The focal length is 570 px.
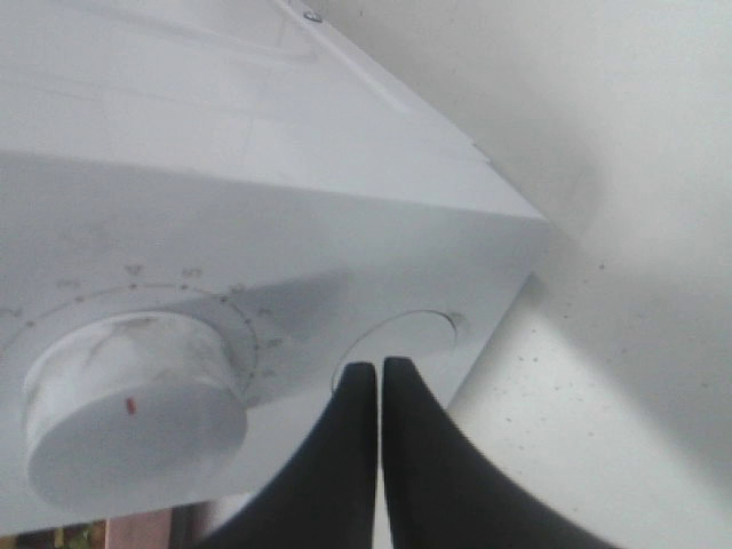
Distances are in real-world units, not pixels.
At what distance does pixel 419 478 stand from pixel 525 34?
0.503ft

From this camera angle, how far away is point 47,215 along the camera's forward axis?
0.08m

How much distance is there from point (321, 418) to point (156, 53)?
0.278 feet

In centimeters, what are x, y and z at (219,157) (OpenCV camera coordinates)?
(-2.4, -1.6, 9.3)

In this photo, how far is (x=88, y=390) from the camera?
88 millimetres

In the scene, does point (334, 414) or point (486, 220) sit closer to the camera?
point (334, 414)

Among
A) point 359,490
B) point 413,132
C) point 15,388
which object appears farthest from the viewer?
point 413,132

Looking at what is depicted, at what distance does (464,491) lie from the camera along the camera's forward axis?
72 mm

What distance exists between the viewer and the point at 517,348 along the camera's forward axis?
6.80 inches

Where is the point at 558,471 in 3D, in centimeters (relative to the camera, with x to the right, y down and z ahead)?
(5.2, 5.9, 15.7)

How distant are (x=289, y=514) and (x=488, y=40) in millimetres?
174

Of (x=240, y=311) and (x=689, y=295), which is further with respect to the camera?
(x=689, y=295)

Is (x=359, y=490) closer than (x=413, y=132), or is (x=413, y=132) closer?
(x=359, y=490)

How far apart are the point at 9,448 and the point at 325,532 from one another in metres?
0.08

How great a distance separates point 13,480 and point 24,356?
34mm

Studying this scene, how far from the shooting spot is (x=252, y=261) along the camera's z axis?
0.10 meters

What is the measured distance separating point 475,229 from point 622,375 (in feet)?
0.20

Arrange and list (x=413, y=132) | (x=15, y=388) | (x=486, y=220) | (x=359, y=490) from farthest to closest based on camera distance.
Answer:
(x=413, y=132)
(x=486, y=220)
(x=15, y=388)
(x=359, y=490)

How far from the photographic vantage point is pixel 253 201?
0.311 ft

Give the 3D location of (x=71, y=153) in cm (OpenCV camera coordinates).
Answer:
(-4.1, -1.4, 7.9)

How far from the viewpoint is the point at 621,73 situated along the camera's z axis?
0.501ft

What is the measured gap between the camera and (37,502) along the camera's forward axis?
0.389ft

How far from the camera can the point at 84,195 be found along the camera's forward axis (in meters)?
0.08
